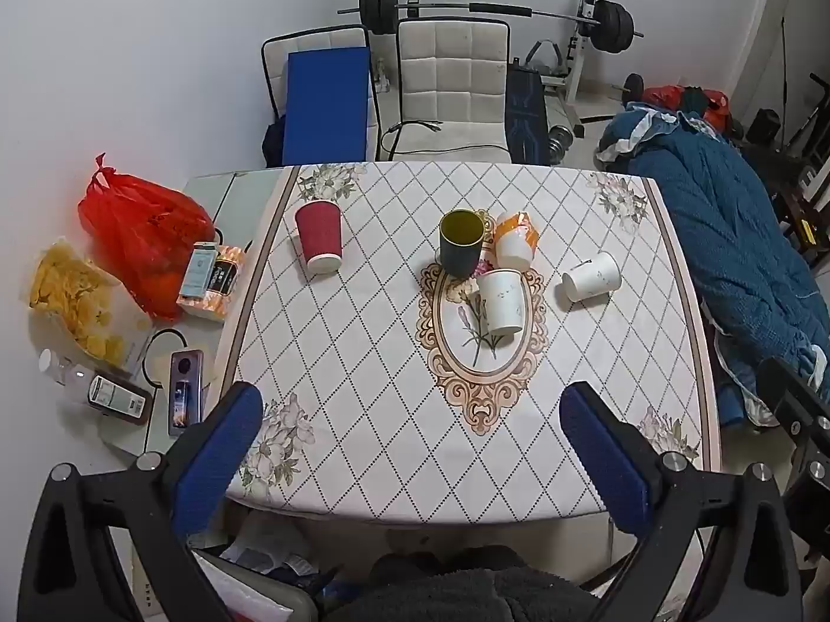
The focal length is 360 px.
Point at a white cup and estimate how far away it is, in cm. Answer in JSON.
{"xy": [500, 288], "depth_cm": 54.9}
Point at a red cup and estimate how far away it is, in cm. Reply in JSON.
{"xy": [319, 218], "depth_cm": 63.0}
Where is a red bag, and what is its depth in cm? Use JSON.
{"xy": [144, 229], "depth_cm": 54.8}
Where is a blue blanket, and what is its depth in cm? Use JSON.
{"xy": [714, 210], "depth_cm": 112.3}
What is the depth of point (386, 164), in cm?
80.0
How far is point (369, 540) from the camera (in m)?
0.99
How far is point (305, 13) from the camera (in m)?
1.38
